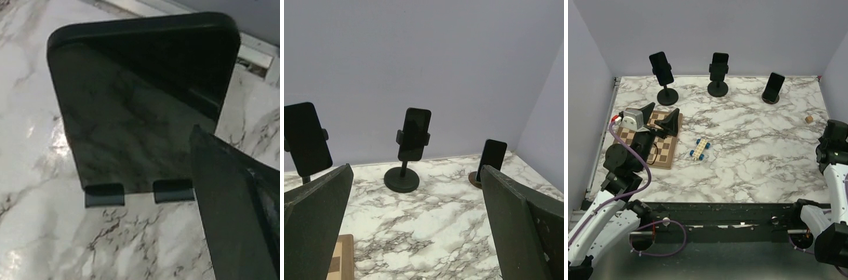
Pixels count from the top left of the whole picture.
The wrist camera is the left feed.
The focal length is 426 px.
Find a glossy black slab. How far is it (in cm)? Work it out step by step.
Pixel: (141, 102)
Edge pixels: (62, 117), (223, 104)
Size in pixels = sqrt((223 - 62)**2 + (117 - 104)**2) = 162 px
Physical size ~ 6.9 cm
Depth = focal length * physical size / size in pixels = 426 * 6.9 / 162 = 18.1 cm
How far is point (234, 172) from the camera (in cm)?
10.3
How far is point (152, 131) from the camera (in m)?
0.203
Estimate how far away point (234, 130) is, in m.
0.299
